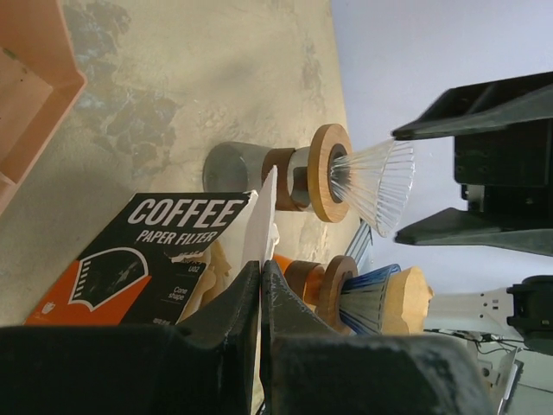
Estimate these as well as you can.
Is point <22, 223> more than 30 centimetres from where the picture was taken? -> Nope
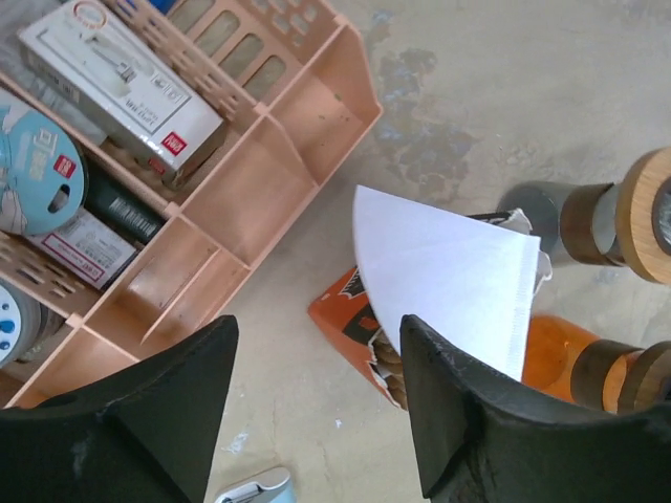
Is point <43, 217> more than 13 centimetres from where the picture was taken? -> Yep
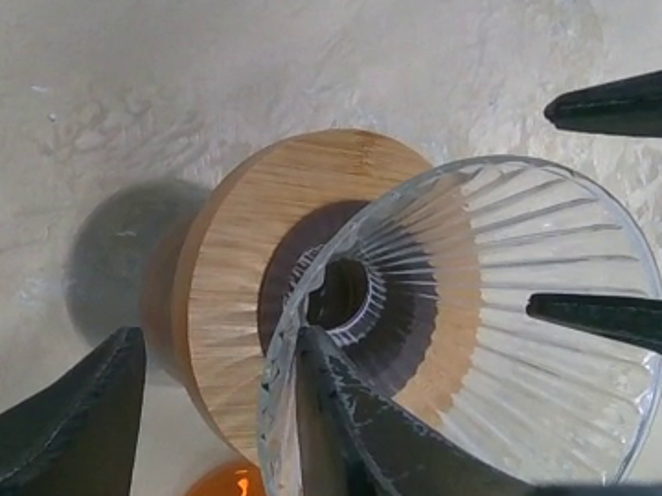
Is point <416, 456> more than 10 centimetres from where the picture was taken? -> Nope
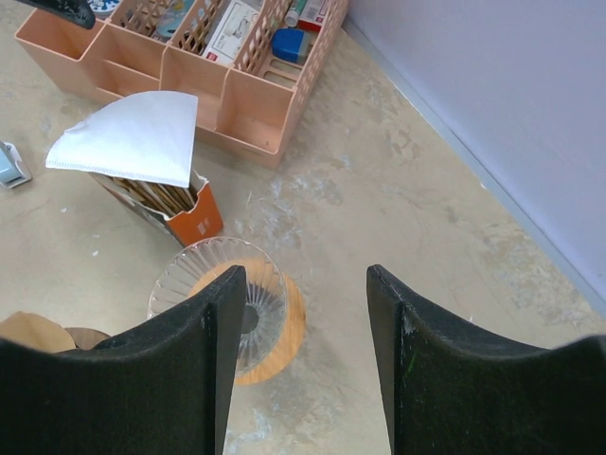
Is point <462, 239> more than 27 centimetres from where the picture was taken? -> Yep
